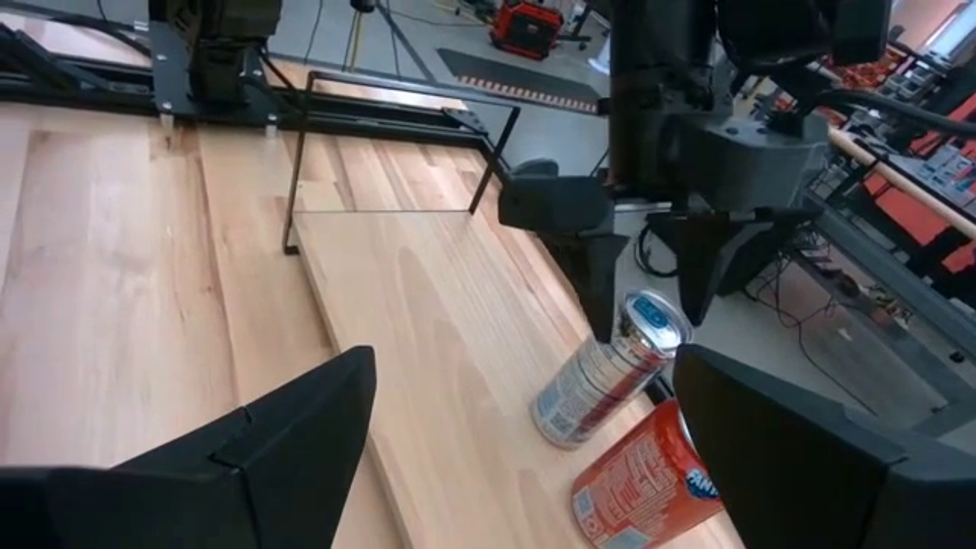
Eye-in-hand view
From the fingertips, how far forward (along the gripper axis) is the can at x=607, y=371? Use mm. Something like 189 mm.
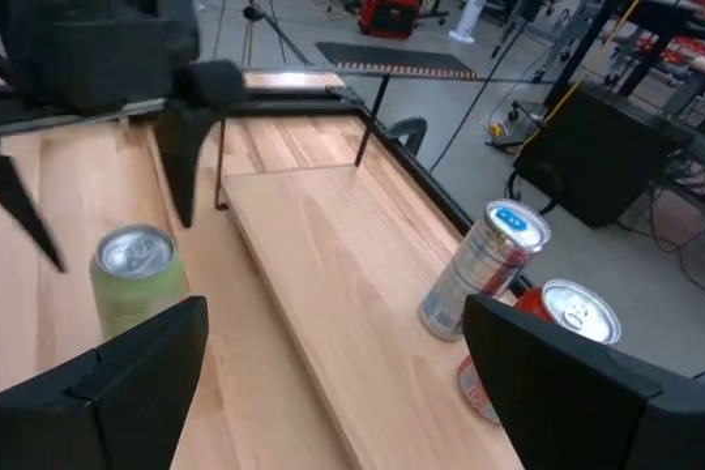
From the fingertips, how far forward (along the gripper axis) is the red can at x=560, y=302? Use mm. Something like 163 mm.
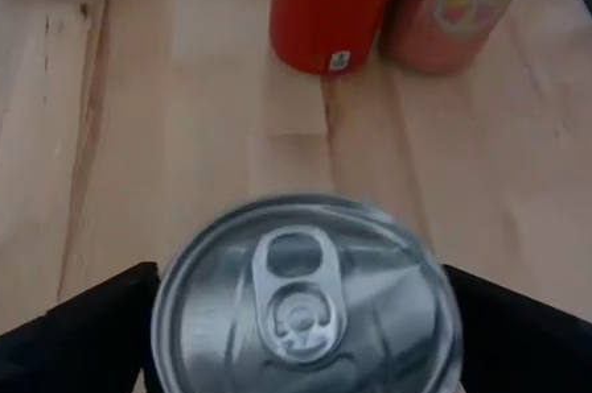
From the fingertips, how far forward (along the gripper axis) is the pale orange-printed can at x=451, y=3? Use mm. Something like 144 mm.
